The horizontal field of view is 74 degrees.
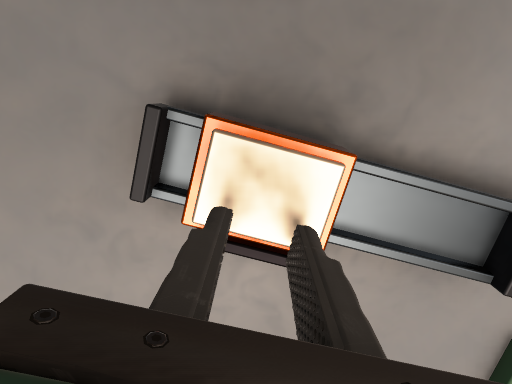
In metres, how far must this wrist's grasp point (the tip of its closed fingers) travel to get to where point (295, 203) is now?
0.028

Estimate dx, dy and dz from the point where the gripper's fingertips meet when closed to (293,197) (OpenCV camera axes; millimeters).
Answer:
(19, -21, 7)

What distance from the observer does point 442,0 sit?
0.701 feet

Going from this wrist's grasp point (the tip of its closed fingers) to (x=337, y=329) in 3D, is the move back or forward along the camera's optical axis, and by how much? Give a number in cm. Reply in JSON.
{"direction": "back", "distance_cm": 8.5}

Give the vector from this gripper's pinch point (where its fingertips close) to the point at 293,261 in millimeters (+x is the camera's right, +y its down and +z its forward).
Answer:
(16, 10, -19)

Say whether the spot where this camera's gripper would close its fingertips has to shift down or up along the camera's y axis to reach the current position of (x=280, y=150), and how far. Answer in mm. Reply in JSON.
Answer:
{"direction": "up", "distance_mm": 47}

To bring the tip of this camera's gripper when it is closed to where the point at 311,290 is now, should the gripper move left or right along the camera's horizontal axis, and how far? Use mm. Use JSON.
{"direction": "right", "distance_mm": 18}

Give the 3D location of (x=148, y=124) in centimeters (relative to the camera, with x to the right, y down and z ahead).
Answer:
(-6.2, -3.9, 19.7)

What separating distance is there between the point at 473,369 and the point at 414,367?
0.284 metres

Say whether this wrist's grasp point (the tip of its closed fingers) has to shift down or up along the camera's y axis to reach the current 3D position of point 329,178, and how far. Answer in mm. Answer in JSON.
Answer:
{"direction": "up", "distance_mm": 32}

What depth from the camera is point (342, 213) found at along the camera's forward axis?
0.239 m

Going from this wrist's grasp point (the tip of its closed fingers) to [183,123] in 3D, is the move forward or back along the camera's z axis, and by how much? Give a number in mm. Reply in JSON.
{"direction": "forward", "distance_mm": 27}

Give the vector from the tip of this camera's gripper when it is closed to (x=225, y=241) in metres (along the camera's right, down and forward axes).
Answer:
(-0.015, -0.003, -0.040)

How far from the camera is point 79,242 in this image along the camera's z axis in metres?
0.260

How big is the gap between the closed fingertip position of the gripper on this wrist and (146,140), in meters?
0.087

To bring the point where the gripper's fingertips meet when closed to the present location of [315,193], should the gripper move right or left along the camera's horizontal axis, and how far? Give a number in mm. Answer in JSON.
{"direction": "right", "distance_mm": 31}

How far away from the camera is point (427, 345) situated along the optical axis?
0.923 ft

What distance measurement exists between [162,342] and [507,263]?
0.248 m

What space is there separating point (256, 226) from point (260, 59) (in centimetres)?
11.1

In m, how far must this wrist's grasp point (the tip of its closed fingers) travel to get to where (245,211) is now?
0.018
